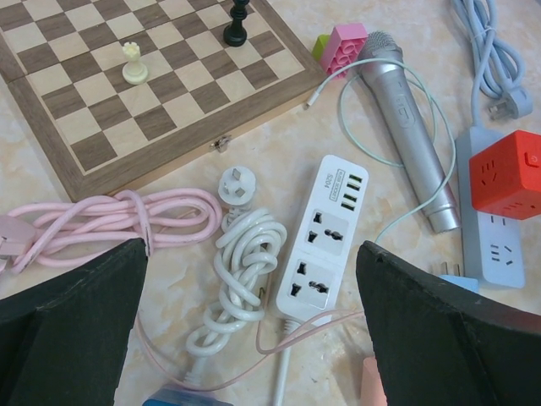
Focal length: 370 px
The white plug at (x=235, y=184) and the chessboard at (x=95, y=101) differ in distance from the gripper's fingertips, and the farther object is the chessboard.
For the chessboard at (x=95, y=101) to get to the white power strip at (x=324, y=245), it must be dragged across the image to the right.
Looking at the image, the white power strip at (x=324, y=245) is positioned relative to the white plug at (x=235, y=184) in this vertical direction: down.
